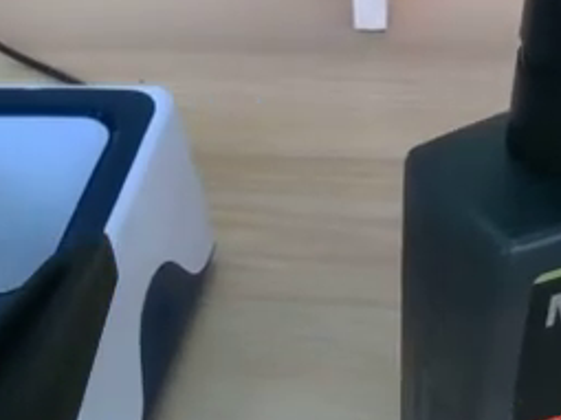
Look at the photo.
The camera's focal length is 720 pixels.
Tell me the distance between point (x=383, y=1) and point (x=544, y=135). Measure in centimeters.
~25.2 cm
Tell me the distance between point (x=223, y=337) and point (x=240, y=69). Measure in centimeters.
~17.1 cm
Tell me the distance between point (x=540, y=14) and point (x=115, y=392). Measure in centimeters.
~13.1 cm
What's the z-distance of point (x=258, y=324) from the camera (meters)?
~0.229 m
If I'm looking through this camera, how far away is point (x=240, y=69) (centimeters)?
~36.1 cm
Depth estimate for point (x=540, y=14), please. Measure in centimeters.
~11.1 cm
